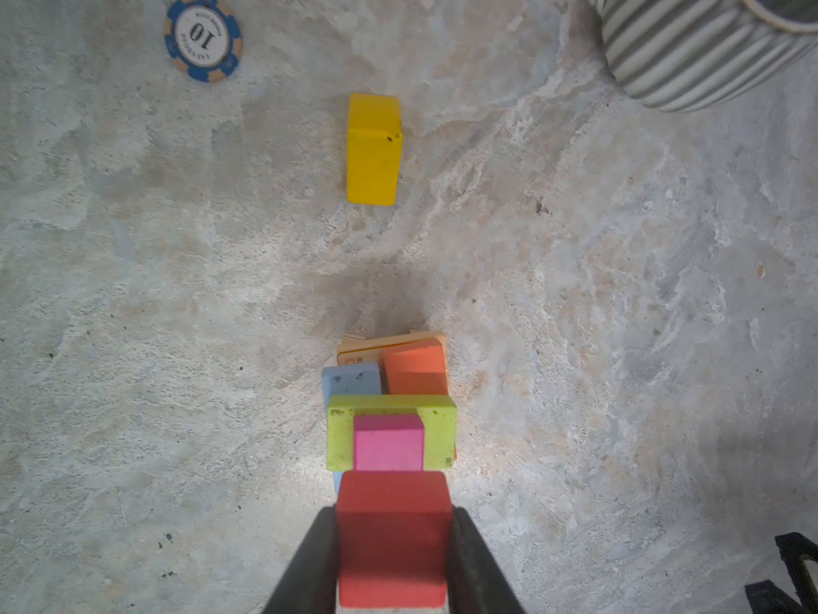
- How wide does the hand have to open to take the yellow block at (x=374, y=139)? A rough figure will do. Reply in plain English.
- 3 centimeters, roughly.
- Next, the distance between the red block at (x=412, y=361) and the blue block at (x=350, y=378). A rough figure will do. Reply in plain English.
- About 3 centimeters apart.
